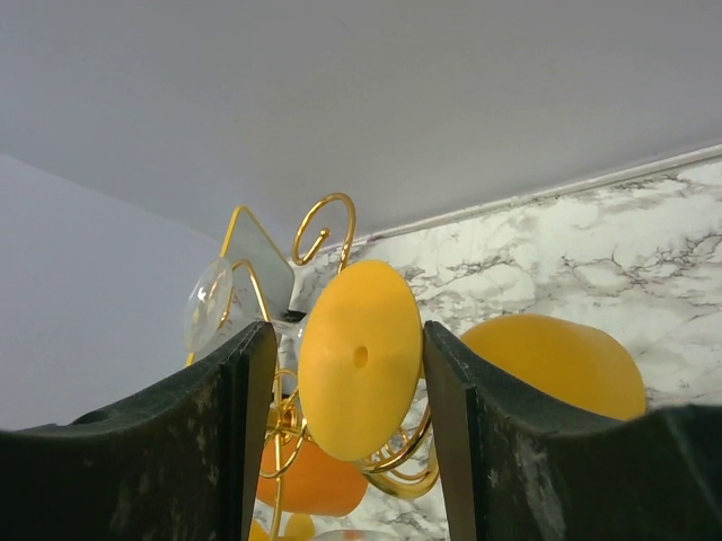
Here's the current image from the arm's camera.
[request] For the spot at pixel (73,160) and the spot at pixel (651,95), whose distance to the camera is larger?
[reply] The spot at pixel (73,160) is deeper.
[request] What depth would a depth sensor at the camera report for the spot at pixel (491,52), in inches?
[reply] The depth is 14.8 in.
[request] Need depth of the spot at pixel (111,227) from the camera. Measure in inches.
[reply] Close to 32.4 in.
[request] distance from camera to the spot at pixel (490,426), in inches?
[reply] 2.7 in.
[request] How far into the scene is the spot at pixel (379,304), counting from the camera, in inches?
[reply] I'd say 6.3 in.
[request] Need depth of the spot at pixel (159,94) from the camera. Measure in inches.
[reply] It's about 19.8 in away.
